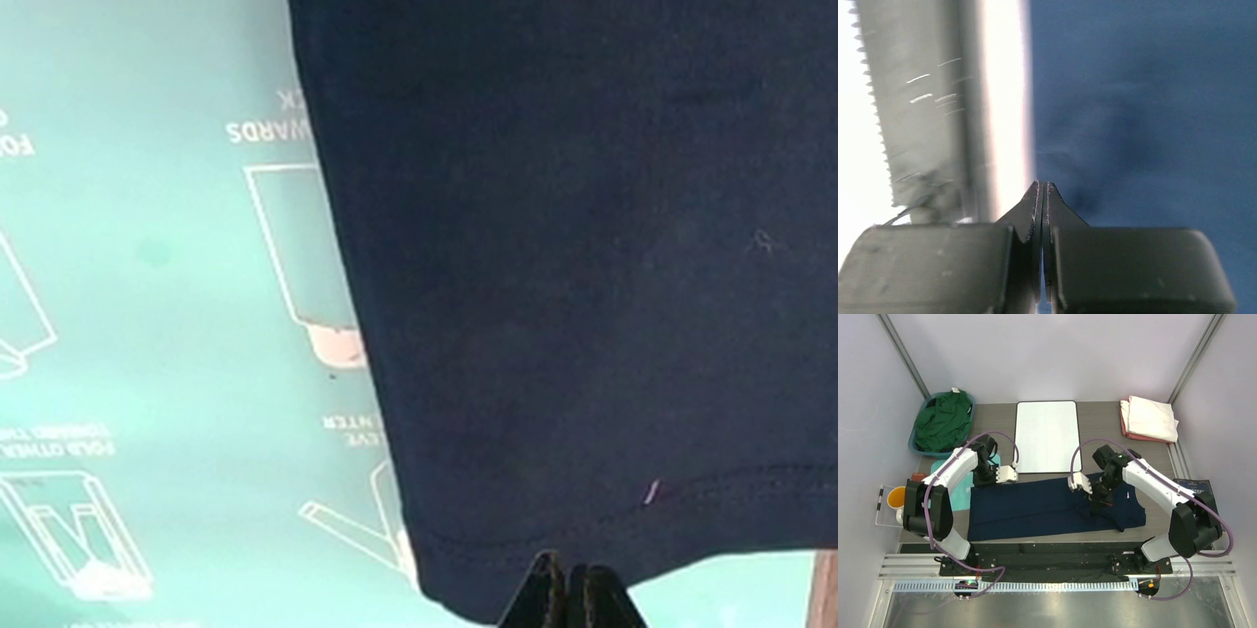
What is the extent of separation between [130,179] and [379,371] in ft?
0.169

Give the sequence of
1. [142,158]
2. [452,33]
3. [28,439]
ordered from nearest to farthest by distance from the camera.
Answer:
[452,33] → [142,158] → [28,439]

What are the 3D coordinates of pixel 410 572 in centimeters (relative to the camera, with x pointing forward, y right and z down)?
(24.5, -0.2, 6.0)

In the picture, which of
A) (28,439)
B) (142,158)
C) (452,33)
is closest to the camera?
(452,33)

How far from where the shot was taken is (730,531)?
8.08 inches

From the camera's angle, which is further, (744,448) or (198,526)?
(198,526)

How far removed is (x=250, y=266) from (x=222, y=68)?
0.037 meters

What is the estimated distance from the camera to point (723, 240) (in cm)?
17.1

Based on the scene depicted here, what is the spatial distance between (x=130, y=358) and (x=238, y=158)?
0.052m

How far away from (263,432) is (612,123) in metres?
0.100

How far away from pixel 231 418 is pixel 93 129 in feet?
0.209

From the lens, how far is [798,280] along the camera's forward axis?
17.4 cm

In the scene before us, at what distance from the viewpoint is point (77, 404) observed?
0.739ft

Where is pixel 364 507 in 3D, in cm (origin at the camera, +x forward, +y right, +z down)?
(23.4, -1.2, 4.2)

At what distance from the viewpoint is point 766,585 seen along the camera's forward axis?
23.4cm

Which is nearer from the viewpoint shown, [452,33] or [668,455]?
[452,33]

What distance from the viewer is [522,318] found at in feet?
0.594

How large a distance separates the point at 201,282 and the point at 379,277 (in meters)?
0.038

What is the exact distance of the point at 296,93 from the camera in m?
0.176

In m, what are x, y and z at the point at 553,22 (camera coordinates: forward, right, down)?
(0.155, 0.019, -0.041)

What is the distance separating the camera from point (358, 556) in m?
0.244

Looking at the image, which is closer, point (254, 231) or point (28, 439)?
point (254, 231)

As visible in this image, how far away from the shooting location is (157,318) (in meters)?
0.208
